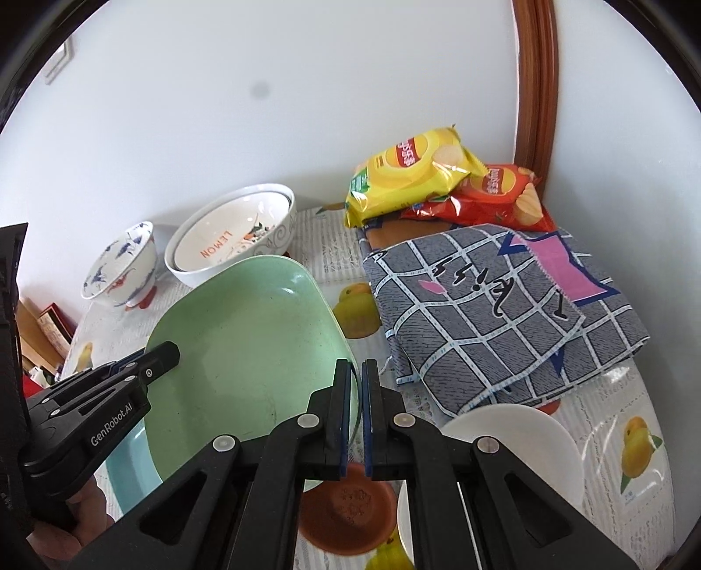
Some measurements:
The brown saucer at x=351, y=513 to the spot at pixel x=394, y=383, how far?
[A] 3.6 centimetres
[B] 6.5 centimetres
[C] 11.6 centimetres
[C] 11.6 centimetres
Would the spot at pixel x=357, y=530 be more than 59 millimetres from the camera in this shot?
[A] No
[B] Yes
[B] Yes
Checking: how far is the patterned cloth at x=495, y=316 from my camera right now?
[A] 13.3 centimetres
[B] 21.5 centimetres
[B] 21.5 centimetres
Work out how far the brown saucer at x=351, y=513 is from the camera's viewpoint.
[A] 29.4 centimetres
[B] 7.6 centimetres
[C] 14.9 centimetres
[C] 14.9 centimetres
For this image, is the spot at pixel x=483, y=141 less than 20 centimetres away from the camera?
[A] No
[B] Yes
[A] No
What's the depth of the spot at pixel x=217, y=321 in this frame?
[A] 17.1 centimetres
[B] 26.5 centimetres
[A] 17.1 centimetres
